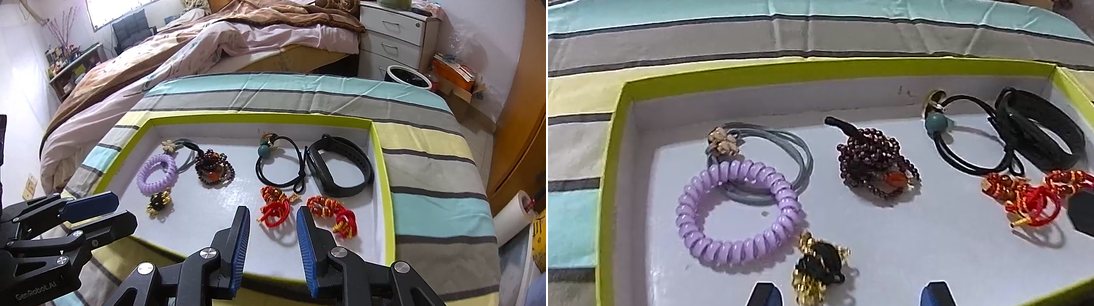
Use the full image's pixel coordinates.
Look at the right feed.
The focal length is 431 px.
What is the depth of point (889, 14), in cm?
34.4
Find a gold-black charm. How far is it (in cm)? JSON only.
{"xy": [820, 269], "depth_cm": 16.4}
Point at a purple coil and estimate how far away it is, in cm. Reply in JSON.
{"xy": [739, 215], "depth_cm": 18.9}
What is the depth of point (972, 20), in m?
0.368
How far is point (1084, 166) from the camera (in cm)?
25.8
